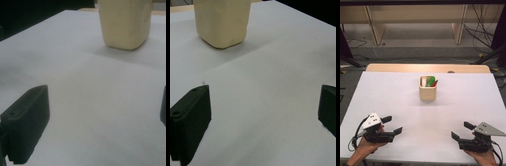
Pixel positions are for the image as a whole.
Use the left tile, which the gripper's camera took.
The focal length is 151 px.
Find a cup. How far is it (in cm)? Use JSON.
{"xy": [124, 23], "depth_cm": 26.8}
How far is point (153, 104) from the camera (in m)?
0.201
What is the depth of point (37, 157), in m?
0.174
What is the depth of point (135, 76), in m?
0.249
